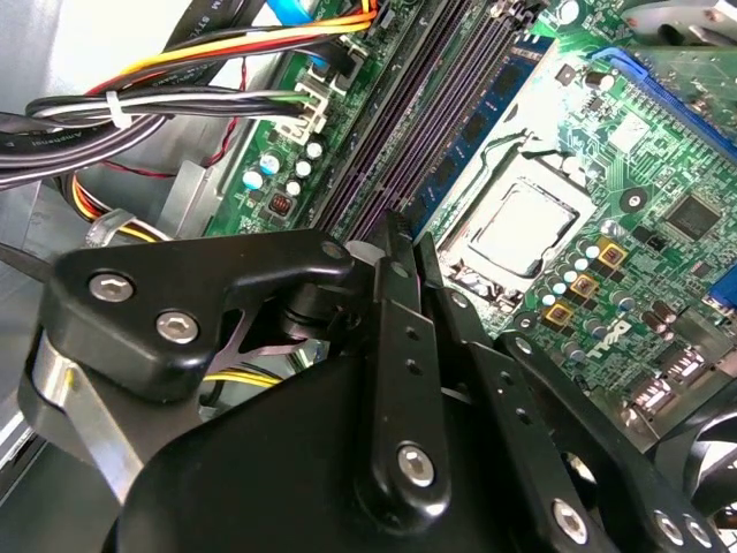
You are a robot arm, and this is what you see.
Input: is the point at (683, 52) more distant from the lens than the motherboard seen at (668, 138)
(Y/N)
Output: N.
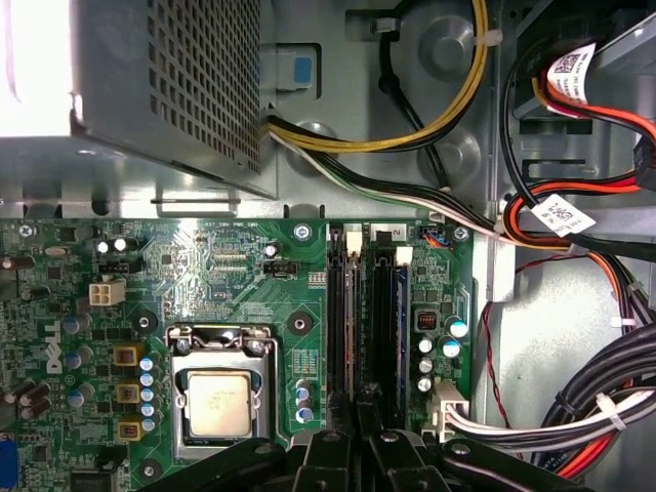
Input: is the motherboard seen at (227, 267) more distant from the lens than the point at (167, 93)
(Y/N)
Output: Y.
